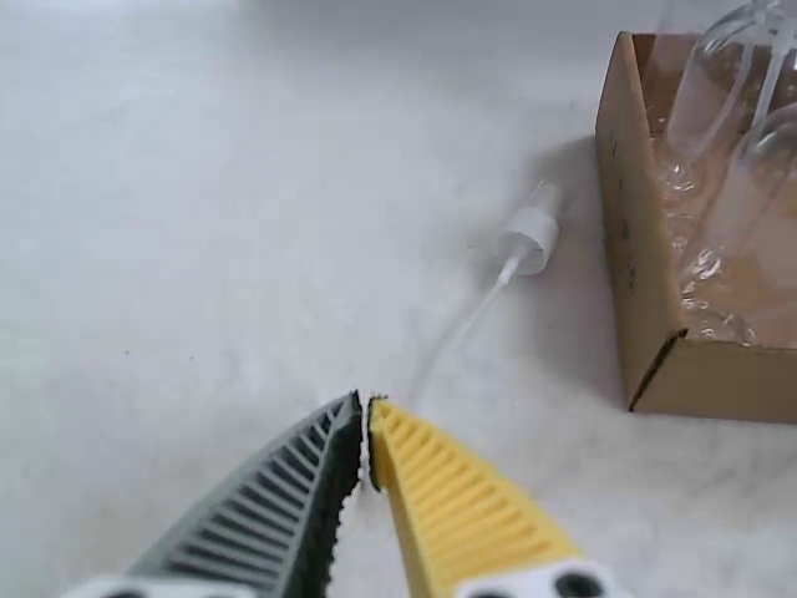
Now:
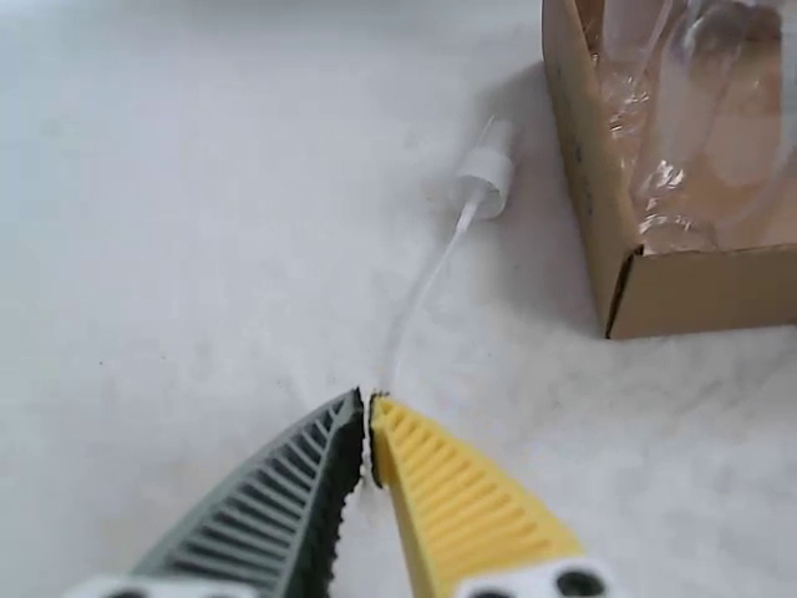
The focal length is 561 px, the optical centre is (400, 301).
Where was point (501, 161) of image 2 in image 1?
[548, 223]
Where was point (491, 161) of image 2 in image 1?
[538, 221]
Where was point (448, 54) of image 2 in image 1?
[506, 114]
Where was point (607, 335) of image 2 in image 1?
[630, 408]
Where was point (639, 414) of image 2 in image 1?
[654, 489]
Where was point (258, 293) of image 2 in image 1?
[294, 310]
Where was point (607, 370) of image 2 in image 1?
[626, 441]
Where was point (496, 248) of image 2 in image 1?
[531, 305]
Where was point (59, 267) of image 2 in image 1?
[102, 252]
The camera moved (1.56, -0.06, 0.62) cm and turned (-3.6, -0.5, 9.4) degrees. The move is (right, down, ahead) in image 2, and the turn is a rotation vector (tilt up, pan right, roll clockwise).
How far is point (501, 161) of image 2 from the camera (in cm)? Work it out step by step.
Match in image 1: (548, 223)
Lens distortion: small
With the camera's turn undone = (548, 223) rotated by (3.6, 0.5, -9.4) degrees = (537, 163)
Disparity in x = 537 − 501 = 36 px
Pixels from centre = 537 − 400 = 137 px
Depth = (focal length × move right − pixels from centre × move ahead) ÷ disparity = (561 × 1.56 − 137 × 0.62) ÷ 36 = (875.16 − 84.94) ÷ 36 = 790.22 ÷ 36 = 22.0 cm
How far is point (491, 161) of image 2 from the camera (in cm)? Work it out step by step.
Match in image 1: (538, 221)
Lens distortion: small
With the camera's turn undone = (538, 221) rotated by (3.6, 0.5, -9.4) degrees = (527, 162)
Disparity in x = 527 − 491 = 36 px
Pixels from centre = 527 − 400 = 127 px
Depth = (focal length × move right − pixels from centre × move ahead) ÷ disparity = (561 × 1.56 − 127 × 0.62) ÷ 36 = (875.16 − 78.74) ÷ 36 = 796.42 ÷ 36 = 22.1 cm
